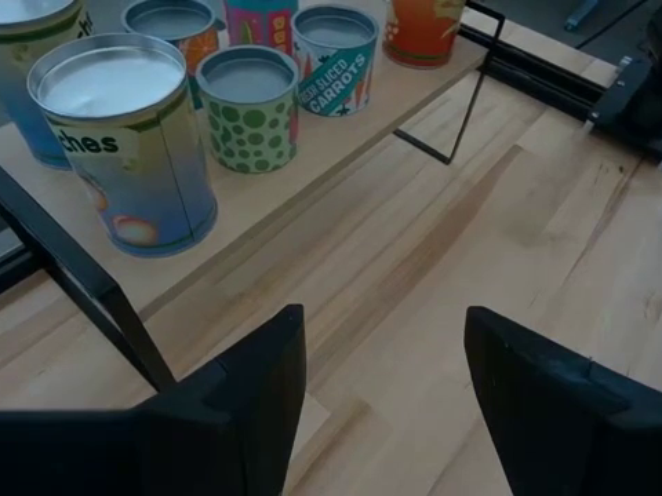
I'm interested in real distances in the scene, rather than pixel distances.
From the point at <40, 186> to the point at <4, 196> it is 0.045 m.
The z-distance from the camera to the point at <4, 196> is 0.248 m.
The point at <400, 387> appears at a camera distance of 0.376 m.
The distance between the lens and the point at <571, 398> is 0.063 m.
